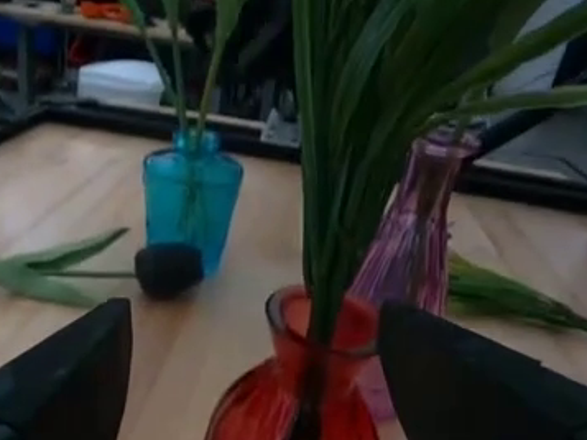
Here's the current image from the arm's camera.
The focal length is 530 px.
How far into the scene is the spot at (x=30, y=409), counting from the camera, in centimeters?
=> About 5.7 cm.
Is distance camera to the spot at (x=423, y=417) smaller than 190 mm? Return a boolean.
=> true
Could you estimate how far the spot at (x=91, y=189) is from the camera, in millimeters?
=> About 489 mm from the camera.
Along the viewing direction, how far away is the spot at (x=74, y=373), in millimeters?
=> Roughly 69 mm.
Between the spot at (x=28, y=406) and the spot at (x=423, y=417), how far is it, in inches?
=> The distance is about 2.5 in.
